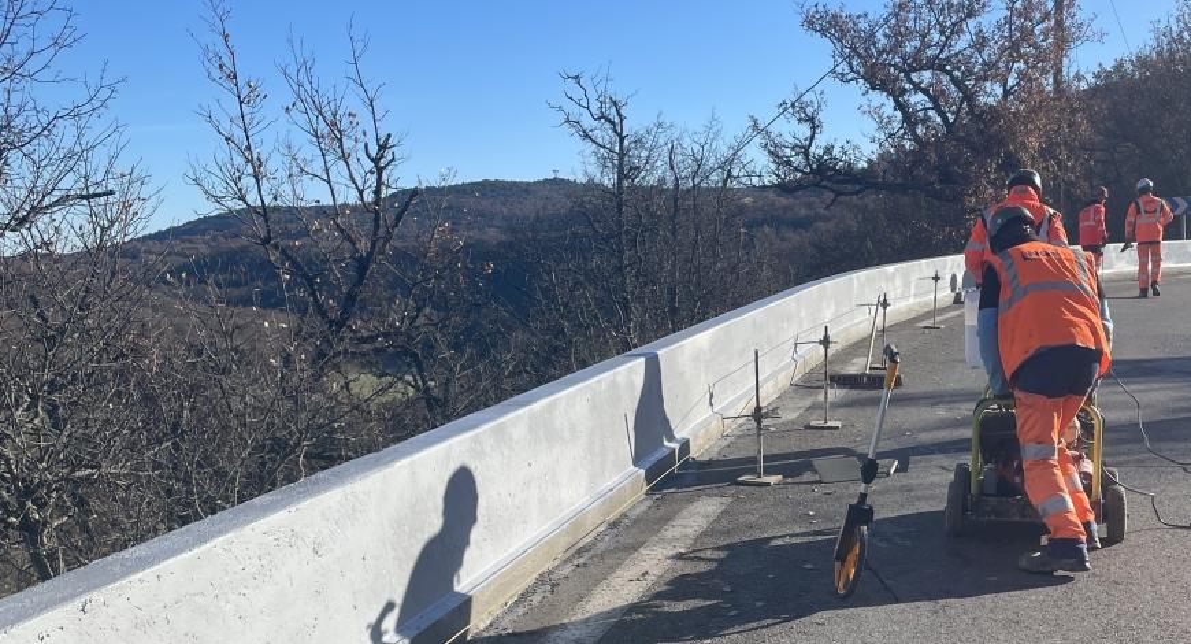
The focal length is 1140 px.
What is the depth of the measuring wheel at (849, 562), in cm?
483.6
